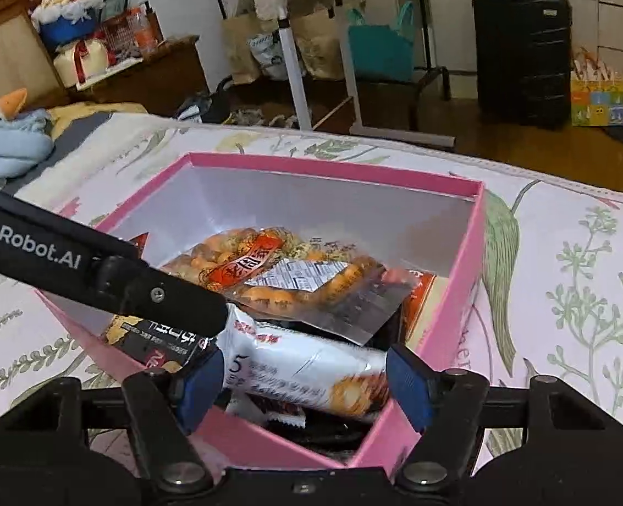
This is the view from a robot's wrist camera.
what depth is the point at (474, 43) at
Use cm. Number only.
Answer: 141.0
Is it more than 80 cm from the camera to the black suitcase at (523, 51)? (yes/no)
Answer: yes
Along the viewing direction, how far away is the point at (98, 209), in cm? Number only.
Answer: 58.4
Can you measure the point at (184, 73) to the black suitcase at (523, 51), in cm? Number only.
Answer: 117.9
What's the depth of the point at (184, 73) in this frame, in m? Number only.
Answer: 1.281
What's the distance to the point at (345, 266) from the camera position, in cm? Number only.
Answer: 23.7
